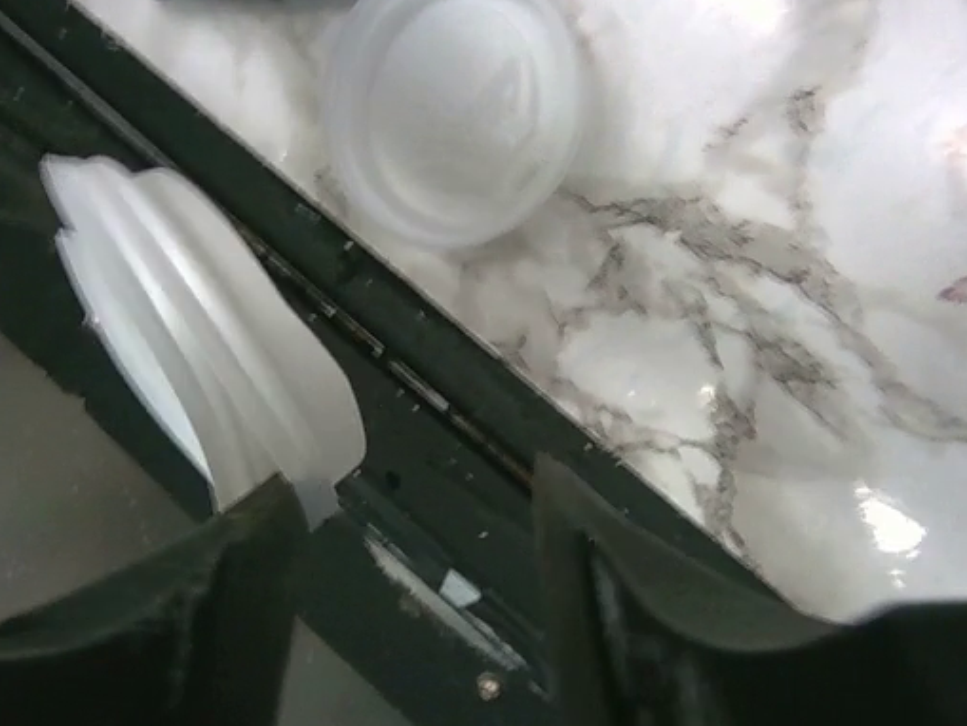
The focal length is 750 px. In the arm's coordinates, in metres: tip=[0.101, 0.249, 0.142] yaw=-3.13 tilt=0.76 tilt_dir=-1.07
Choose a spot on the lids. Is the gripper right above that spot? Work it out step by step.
Lids: pixel (198, 325)
Going straight down, the gripper lands at: (578, 360)
Gap right in the image ≈ -0.029 m
Gap up in the image ≈ 0.032 m
Image right, in the arm's axes = (cos(yaw), sin(yaw)) = (cos(-3.13), sin(-3.13)) = (-1.000, -0.012)
Image up, in the arm's axes = (-sin(yaw), cos(yaw)) = (0.012, -1.000)
Move = gap right * image right + gap up * image up = -0.029 * (-1.000, -0.012) + 0.032 * (0.012, -1.000) = (0.029, -0.032) m
Target = tip + move = (0.101, 0.249) + (0.029, -0.032) = (0.130, 0.217) m
Length of the move = sqrt(0.029^2 + (-0.032)^2) = 0.043 m
Lined up (within 0.02 m)? 0.043 >= 0.02, so no
